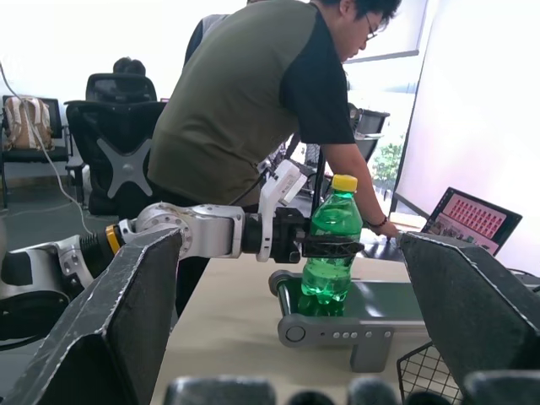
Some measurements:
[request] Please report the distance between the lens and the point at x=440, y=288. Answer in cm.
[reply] 8.1
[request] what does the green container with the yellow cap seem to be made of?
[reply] clear green plastic
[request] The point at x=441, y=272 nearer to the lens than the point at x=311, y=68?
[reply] yep
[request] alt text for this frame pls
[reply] A robot arm grips a bottle over a small conveyor while someone leans over the table behind it.
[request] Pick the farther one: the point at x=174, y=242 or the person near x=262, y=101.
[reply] person near x=262, y=101
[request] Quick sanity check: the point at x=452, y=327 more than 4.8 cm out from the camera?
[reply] yep
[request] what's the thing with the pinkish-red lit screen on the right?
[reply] It looks like a laptop or tablet screen, tilted at an angle.
